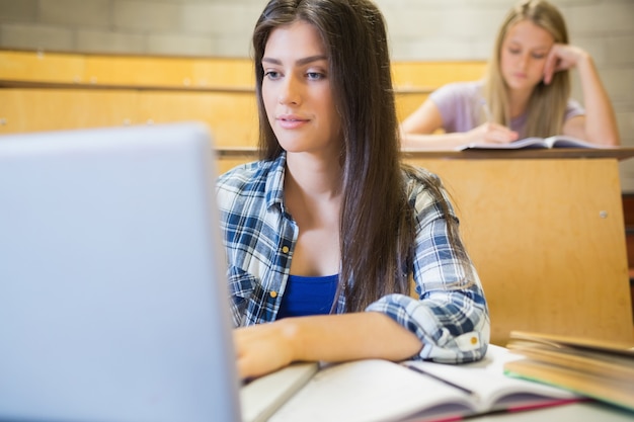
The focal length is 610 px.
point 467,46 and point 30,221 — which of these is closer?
point 30,221

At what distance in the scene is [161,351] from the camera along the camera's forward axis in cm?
34

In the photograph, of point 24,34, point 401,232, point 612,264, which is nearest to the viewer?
point 401,232

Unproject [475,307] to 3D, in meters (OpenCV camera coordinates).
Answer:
(0.19, 0.11, 0.72)

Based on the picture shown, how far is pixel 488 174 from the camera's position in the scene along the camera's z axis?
1508mm

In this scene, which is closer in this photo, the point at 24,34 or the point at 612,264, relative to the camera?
the point at 612,264

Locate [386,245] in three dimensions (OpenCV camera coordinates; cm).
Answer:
(10, 5, 93)

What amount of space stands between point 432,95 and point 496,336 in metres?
0.98

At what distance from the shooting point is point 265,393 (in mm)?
487

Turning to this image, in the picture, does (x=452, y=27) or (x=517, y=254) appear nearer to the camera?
(x=517, y=254)

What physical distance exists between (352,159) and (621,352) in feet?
1.83

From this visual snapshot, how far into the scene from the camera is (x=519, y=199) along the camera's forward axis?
4.96 ft

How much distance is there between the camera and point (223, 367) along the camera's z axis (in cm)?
33

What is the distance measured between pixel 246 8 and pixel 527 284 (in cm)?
289

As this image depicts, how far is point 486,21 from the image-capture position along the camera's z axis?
3850 mm

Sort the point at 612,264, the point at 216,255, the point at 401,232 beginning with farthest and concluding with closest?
the point at 612,264 > the point at 401,232 > the point at 216,255

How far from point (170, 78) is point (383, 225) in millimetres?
2958

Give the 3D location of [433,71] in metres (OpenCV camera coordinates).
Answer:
(0.71, -0.85, 3.75)

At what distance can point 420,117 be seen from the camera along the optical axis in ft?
6.84

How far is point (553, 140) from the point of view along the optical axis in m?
1.49

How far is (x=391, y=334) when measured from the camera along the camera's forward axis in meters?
0.64

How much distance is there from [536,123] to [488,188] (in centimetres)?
72

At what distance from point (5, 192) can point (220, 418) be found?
0.17 m
